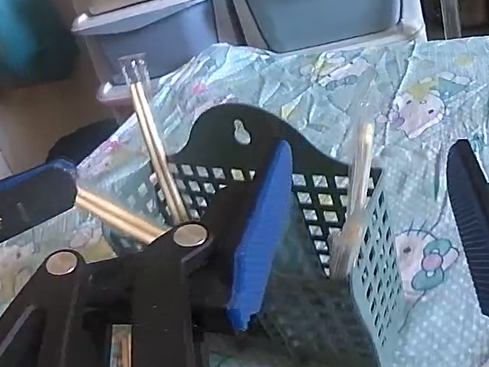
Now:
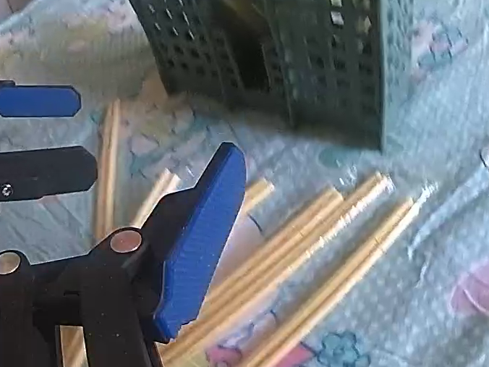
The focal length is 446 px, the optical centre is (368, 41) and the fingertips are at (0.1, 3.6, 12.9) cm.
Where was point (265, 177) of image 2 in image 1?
out of view
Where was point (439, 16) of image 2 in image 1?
[428, 227]
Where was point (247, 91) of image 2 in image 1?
[251, 337]
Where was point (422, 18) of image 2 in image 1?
[412, 232]
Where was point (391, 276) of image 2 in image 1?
out of view
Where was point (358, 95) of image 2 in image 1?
[354, 347]
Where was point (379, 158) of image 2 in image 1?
out of view
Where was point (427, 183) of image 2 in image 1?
out of view
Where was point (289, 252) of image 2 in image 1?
out of view
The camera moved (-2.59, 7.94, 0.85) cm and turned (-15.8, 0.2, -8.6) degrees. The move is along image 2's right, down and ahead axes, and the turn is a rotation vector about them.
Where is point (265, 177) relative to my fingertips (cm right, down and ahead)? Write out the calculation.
In image 1: out of view, so can't triangulate
Depth by eye ≈ 24.4 cm
Right of the camera ≈ -5.9 cm
Down from the camera ≈ 7.8 cm
From the fingertips = (right, down, depth) − fingertips = (-5.9, 7.8, 24.4) − (0.1, 3.6, 12.9) = (-6.0, 4.2, 11.5) cm
Between the fingers? no
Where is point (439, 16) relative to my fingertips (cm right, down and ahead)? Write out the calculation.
In image 1: (428, 227)
Lens distortion: too large to triangulate
Depth by eye ≈ 36.1 cm
Right of the camera = (x − centre x) × depth / focal length = (439 − 368) × 36.1 / 446 = 5.7 cm
Down from the camera = (y − centre y) × depth / focal length = (16 − 41) × 36.1 / 446 = -2.0 cm
From the fingertips = (right, down, depth) − fingertips = (5.7, -2.0, 36.1) − (0.1, 3.6, 12.9) = (5.6, -5.6, 23.2) cm
Between the fingers? no
